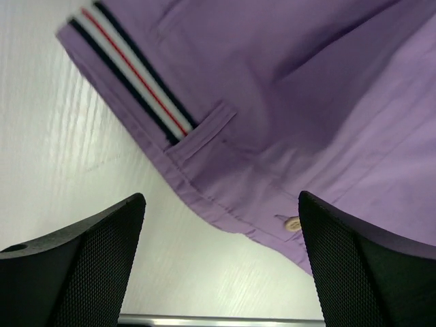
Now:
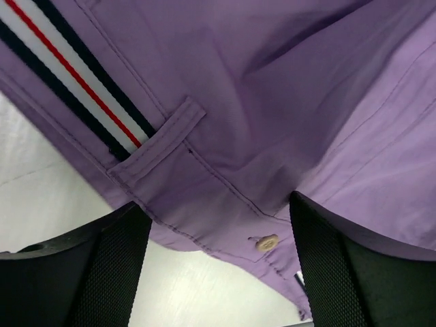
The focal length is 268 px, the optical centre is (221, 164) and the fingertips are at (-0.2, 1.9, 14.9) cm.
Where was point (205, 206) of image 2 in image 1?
[235, 183]
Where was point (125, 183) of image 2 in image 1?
[176, 162]
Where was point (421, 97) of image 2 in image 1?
[431, 92]
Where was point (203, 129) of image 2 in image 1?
[234, 125]
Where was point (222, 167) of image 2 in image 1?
[248, 153]
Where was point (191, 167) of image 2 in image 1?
[223, 153]
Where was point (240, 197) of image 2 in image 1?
[263, 177]
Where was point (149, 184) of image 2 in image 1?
[193, 164]
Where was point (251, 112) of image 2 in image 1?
[273, 110]
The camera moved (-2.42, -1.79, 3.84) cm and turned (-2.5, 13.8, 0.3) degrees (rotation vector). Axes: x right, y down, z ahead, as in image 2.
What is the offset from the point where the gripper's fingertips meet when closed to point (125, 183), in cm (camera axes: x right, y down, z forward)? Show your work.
Match in image 1: (176, 162)
Lens distortion: small
Without the rotation = (176, 162) rotated by (2.5, -13.8, -0.3) degrees = (105, 150)
Disparity in y = 150 − 183 = -33 px
Pixels from centre = 150 − 164 = -14 px
Depth = (focal length × move down − pixels from centre × move ahead) ÷ disparity = (268 × (-1.79) − (-14) × 3.84) ÷ (-33) = (-479.72 − (-53.76)) ÷ (-33) = -425.96 ÷ (-33) = 12.9 cm
Right of the camera = (x − centre x) × depth ÷ focal length = (125 − 221) × 12.9 ÷ 268 = -4.6 cm
Down from the camera = (y − centre y) × depth ÷ focal length = (183 − 164) × 12.9 ÷ 268 = 0.9 cm
Offset = (right, down, depth) − fingertips = (-4.6, 0.9, 12.9) − (-0.2, 1.9, 14.9) = (-4.4, -1.0, -2.0) cm
Between the fingers? no
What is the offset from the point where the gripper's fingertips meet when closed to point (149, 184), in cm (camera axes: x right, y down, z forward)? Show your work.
Match in image 1: (193, 164)
Lens distortion: small
Without the rotation = (193, 164) rotated by (2.5, -13.8, -0.3) degrees = (125, 152)
Disparity in y = 152 − 184 = -32 px
Pixels from centre = 152 − 164 = -12 px
Depth = (focal length × move down − pixels from centre × move ahead) ÷ disparity = (268 × (-1.79) − (-12) × 3.84) ÷ (-32) = (-479.72 − (-46.08)) ÷ (-32) = -433.64 ÷ (-32) = 13.6 cm
Right of the camera = (x − centre x) × depth ÷ focal length = (149 − 221) × 13.6 ÷ 268 = -3.7 cm
Down from the camera = (y − centre y) × depth ÷ focal length = (184 − 164) × 13.6 ÷ 268 = 1.0 cm
Offset = (right, down, depth) − fingertips = (-3.7, 1.0, 13.6) − (-0.2, 1.9, 14.9) = (-3.5, -0.9, -1.3) cm
Between the fingers? maybe
